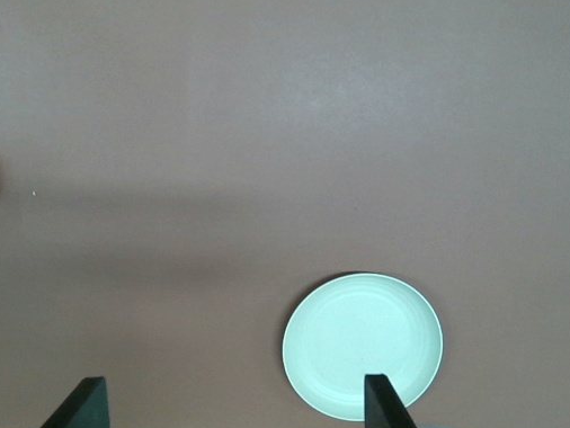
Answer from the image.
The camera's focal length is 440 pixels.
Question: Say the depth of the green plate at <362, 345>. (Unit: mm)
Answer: About 629 mm.

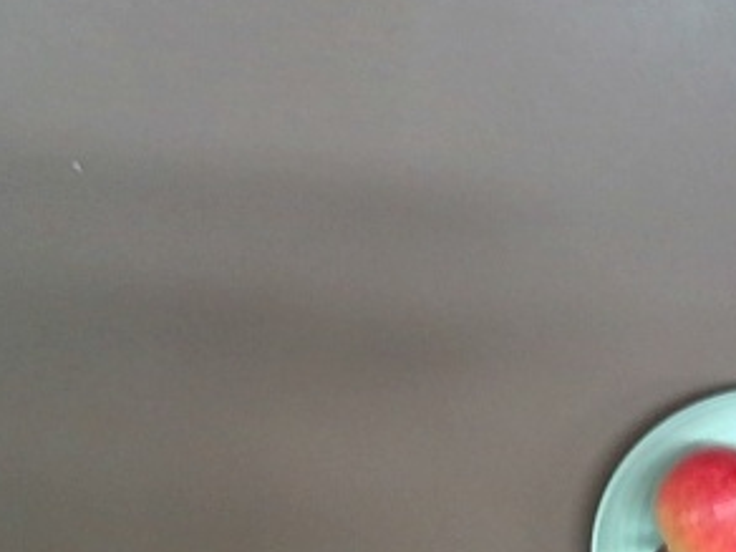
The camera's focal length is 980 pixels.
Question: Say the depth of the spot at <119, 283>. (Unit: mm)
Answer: About 669 mm.

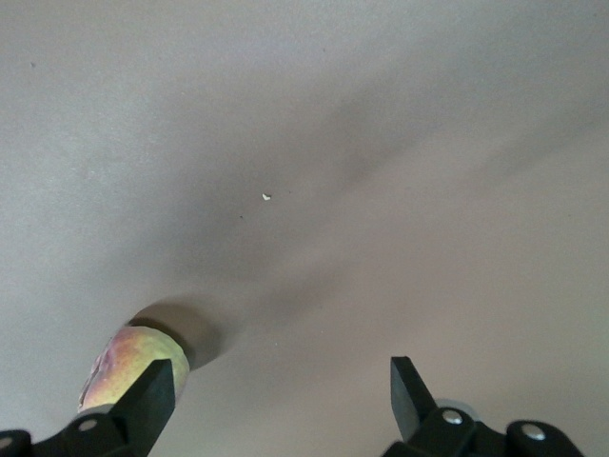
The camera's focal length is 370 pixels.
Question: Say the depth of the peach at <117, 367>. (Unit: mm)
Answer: About 251 mm.

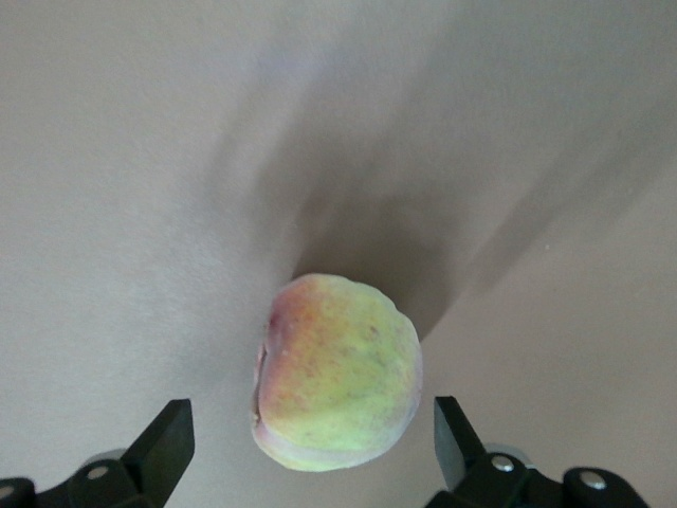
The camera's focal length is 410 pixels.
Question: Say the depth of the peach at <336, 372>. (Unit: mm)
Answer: About 138 mm.

